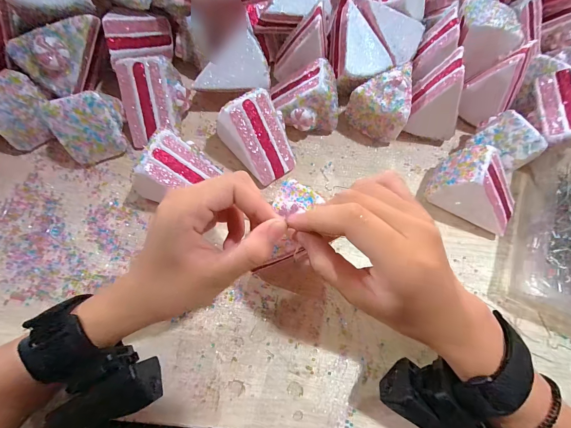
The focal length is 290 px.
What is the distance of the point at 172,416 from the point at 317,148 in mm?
292

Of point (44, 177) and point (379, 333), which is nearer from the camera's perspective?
point (379, 333)

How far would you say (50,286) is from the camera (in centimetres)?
25.6

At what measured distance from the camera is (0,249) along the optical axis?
10.54 inches

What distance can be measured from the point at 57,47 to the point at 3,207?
0.165m

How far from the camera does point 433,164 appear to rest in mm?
336

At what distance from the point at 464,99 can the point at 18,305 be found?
0.503 metres

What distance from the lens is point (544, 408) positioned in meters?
0.186

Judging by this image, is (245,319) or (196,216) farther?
(245,319)

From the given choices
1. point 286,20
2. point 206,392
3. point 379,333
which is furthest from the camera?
point 286,20

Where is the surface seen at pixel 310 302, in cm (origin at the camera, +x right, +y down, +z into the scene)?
(2.3, 8.3, 26.8)

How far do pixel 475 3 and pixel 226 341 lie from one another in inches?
17.44

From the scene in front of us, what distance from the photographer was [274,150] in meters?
0.301

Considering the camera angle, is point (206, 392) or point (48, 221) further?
point (48, 221)

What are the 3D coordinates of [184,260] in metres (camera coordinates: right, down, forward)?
(-0.060, 0.028, 0.171)

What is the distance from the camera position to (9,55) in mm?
280

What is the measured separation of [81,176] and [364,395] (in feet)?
1.134

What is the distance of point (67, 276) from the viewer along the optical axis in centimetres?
26.2

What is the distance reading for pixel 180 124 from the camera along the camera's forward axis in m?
0.327

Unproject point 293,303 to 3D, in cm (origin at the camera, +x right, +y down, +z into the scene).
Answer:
(0.7, 8.3, 26.7)

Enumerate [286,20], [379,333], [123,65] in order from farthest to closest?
[286,20] > [123,65] > [379,333]

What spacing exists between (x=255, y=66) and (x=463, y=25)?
236 mm

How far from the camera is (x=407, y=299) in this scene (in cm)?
15.5
